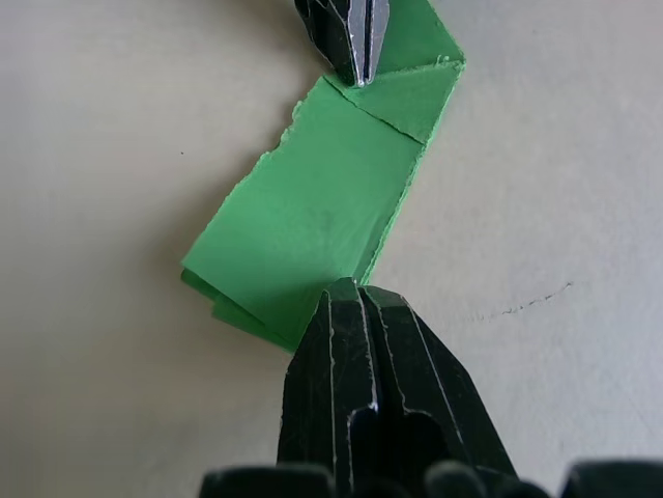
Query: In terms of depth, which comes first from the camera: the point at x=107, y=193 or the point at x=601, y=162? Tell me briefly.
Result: The point at x=107, y=193, I think.
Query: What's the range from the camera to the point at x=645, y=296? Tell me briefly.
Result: It's roughly 12.5 centimeters from the lens.
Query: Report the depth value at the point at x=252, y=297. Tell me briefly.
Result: The camera is 9.8 centimeters from the point at x=252, y=297.
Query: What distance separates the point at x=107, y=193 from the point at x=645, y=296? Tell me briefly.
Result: 16.3 centimeters
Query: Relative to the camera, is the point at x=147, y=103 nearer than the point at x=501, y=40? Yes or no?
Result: Yes.
